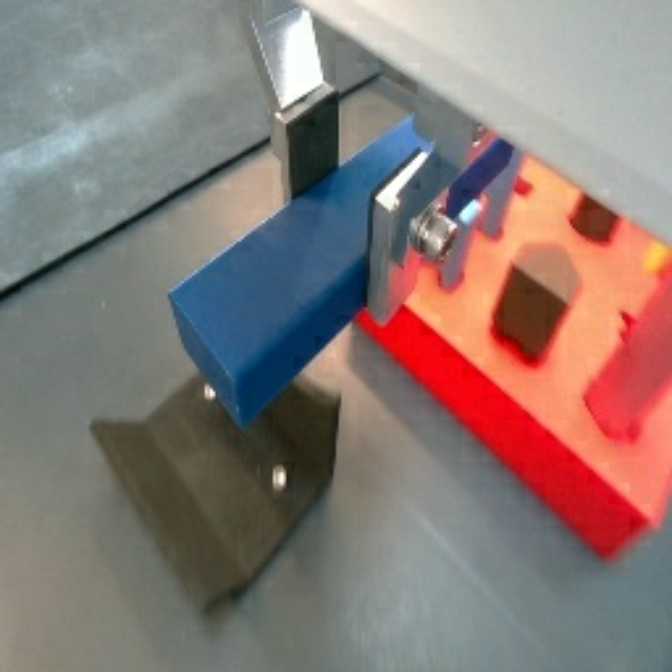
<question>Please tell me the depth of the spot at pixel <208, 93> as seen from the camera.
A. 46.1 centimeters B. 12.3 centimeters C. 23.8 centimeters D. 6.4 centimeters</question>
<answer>A. 46.1 centimeters</answer>
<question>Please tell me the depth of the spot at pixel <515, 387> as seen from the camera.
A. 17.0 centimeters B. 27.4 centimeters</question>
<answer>B. 27.4 centimeters</answer>
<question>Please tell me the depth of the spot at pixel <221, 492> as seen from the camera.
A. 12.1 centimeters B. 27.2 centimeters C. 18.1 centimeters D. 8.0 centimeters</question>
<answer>B. 27.2 centimeters</answer>
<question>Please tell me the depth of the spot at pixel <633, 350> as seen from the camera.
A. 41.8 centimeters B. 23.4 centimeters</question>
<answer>B. 23.4 centimeters</answer>
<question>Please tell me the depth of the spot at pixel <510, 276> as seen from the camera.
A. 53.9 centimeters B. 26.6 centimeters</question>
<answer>B. 26.6 centimeters</answer>
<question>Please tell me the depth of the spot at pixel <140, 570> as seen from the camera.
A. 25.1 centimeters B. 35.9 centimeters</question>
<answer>A. 25.1 centimeters</answer>
